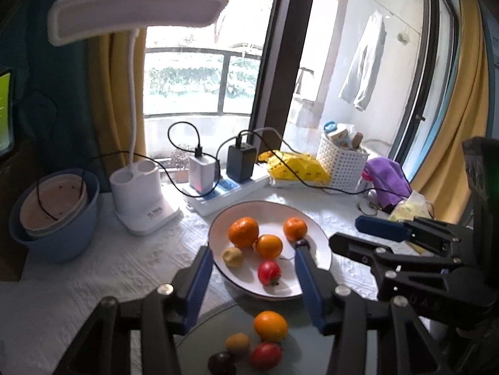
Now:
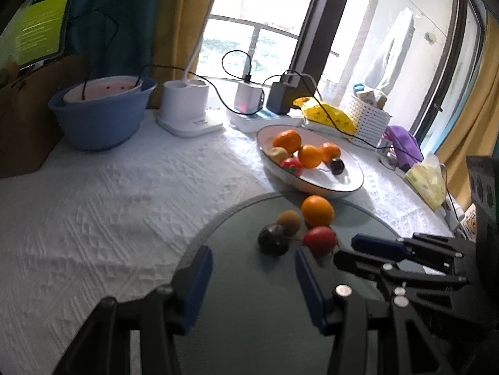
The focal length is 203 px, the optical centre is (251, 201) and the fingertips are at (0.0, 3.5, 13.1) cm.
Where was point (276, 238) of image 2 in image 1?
[224, 366]
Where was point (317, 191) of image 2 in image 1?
[271, 300]
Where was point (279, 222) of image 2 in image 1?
[226, 350]
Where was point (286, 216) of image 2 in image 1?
[232, 342]
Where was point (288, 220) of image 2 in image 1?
[236, 346]
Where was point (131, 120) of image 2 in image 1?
[87, 228]
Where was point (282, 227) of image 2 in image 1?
[229, 356]
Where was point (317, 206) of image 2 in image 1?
[269, 323]
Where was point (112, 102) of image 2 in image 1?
[63, 227]
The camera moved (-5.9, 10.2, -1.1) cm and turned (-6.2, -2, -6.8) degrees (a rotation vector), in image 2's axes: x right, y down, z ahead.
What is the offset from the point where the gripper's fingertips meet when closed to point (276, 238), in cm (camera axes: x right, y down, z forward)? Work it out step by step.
Match in image 1: (224, 366)
Lens distortion: too large to triangulate
Depth ≈ 16.3 cm
Right of the camera = (x - centre x) · depth / focal length = (276 - 251) · 16.3 / 203 = 2.0 cm
Down from the camera = (y - centre y) · depth / focal length = (238 - 201) · 16.3 / 203 = 3.0 cm
From the fingertips = (right, down, depth) - fingertips = (2.0, 3.0, 16.3) - (0.0, 3.5, 13.1) = (2.0, -0.5, 3.2) cm
Between the fingers? no
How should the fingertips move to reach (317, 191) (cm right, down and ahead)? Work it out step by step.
Match in image 1: (271, 300)
Lens distortion: too large to triangulate
Depth ≈ 23.1 cm
Right of the camera ≈ 7.7 cm
Down from the camera ≈ -1.1 cm
From the fingertips = (right, down, depth) - fingertips = (7.7, -1.1, 23.1) - (0.0, 3.5, 13.1) = (7.7, -4.6, 10.0) cm
Between the fingers? no
